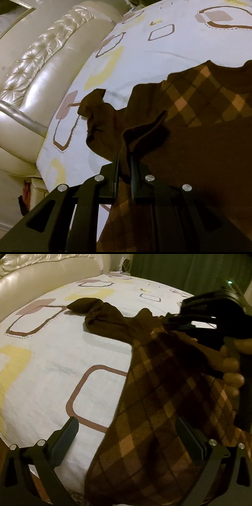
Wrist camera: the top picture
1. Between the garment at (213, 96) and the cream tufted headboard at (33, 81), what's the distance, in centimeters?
Roughly 91.0cm
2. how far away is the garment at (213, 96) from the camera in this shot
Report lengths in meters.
Roughly 0.139m
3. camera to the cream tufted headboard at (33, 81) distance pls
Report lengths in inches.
Roughly 23.1in
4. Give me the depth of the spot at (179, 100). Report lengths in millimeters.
Roughly 176mm
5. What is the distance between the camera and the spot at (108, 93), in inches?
Roughly 13.6in
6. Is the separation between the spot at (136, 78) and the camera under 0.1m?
No
